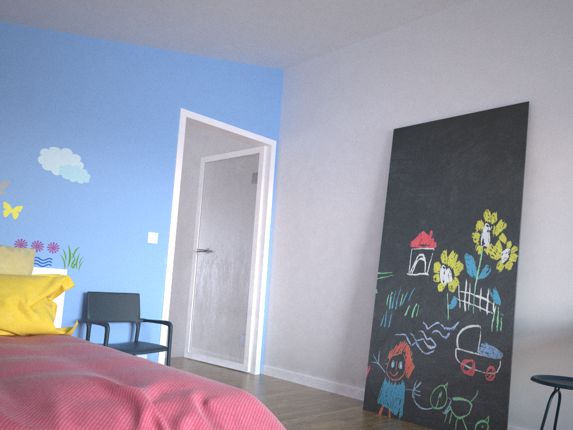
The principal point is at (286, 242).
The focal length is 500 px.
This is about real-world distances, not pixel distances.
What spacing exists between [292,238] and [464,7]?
2.19 metres

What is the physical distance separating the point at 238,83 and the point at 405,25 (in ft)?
4.77

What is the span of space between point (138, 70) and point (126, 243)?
1.28 m

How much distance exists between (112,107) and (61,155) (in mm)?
519

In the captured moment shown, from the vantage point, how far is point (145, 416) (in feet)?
4.46

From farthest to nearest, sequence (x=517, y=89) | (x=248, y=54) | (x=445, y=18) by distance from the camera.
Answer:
1. (x=248, y=54)
2. (x=445, y=18)
3. (x=517, y=89)

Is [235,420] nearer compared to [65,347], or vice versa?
[235,420]

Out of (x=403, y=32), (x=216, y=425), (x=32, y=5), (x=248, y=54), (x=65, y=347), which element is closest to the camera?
(x=216, y=425)

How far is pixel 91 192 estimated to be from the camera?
11.1 feet

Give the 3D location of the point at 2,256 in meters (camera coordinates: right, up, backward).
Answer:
(-1.56, -0.08, -2.73)

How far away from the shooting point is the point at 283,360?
4.27 meters

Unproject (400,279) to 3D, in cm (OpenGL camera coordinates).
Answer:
(78, -25, -337)

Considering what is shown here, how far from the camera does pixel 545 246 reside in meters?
2.87

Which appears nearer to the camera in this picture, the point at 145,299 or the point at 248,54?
the point at 145,299

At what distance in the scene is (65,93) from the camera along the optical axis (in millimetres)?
3275

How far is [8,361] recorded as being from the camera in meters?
1.73

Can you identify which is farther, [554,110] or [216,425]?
[554,110]

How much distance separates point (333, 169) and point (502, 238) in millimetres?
1585

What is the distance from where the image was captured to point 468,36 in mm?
3371

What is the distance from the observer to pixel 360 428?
2913 millimetres

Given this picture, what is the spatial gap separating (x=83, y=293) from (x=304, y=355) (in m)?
1.80

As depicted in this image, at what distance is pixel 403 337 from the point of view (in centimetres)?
327

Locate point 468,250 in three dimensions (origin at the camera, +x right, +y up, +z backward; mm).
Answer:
(1129, -51, -3072)
